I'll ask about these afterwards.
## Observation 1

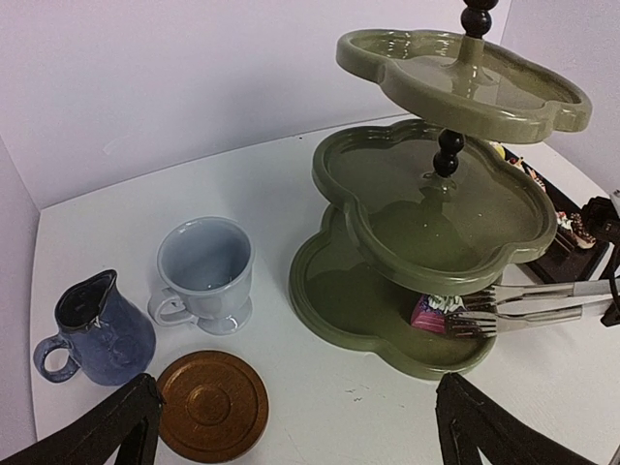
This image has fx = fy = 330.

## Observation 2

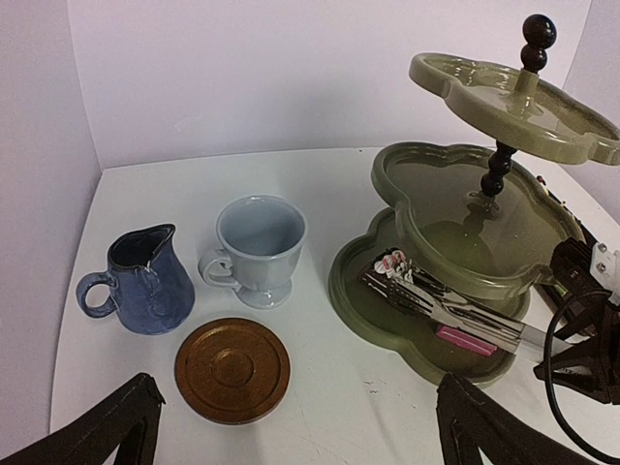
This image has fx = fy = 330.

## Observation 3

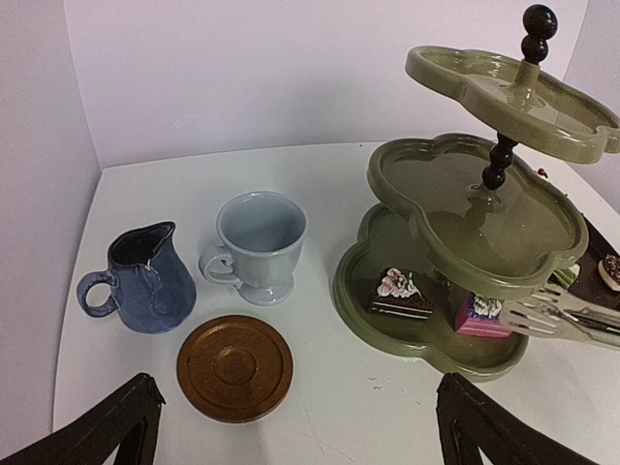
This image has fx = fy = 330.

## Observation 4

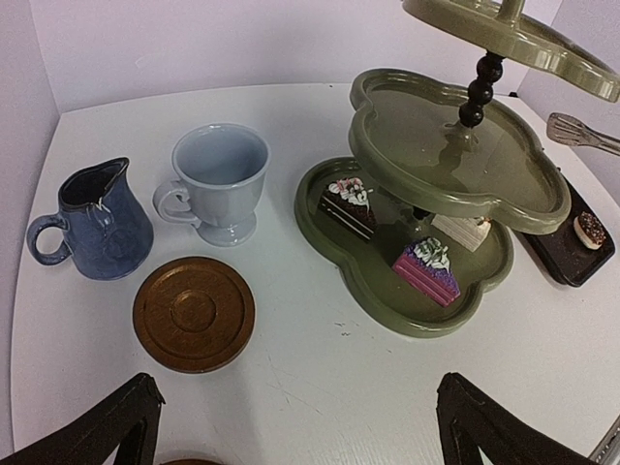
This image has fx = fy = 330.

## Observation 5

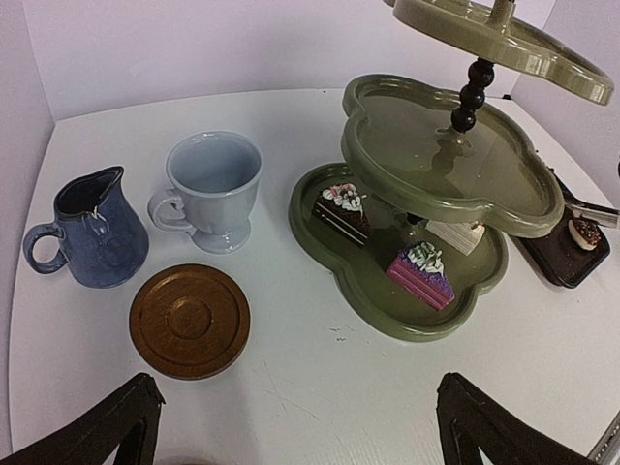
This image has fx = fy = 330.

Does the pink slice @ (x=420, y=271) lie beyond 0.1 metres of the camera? yes
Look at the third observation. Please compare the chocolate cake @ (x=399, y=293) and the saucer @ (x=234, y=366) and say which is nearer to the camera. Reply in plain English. the saucer
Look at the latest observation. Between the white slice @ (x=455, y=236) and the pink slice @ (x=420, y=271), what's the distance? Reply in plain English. I'd say 0.087 metres.
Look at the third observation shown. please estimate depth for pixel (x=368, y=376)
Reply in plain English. That's 0.295 metres.
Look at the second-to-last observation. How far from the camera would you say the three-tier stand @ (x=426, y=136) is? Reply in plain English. 0.275 metres.
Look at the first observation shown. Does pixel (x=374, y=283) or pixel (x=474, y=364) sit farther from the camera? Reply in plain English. The more distant is pixel (x=374, y=283).
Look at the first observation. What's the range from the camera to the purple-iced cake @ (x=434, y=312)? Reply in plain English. About 0.311 metres.
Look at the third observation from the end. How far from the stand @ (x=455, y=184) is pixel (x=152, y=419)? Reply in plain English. About 0.329 metres.
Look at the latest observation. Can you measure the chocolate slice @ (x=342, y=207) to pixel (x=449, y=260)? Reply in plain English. Close to 0.142 metres.
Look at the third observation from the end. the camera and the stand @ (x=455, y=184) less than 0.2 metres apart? no
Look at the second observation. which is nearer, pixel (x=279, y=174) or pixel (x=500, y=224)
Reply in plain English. Looks like pixel (x=500, y=224).
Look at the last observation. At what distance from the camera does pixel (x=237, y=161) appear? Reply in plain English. 0.313 metres from the camera.
